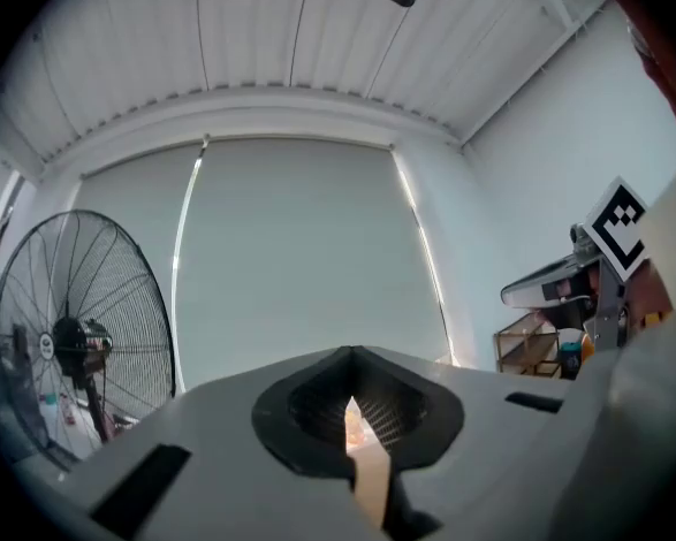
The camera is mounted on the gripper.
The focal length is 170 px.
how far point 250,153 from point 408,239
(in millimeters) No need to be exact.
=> 1400 millimetres
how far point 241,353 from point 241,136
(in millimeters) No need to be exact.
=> 1616 millimetres
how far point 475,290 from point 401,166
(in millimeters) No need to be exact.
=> 1273 millimetres
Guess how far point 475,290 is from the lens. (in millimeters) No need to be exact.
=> 1062 millimetres
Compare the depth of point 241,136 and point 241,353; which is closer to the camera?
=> point 241,353
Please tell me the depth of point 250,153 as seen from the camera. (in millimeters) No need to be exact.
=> 1110 millimetres
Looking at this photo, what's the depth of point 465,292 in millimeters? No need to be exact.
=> 1032 millimetres
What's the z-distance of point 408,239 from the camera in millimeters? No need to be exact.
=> 1246 millimetres
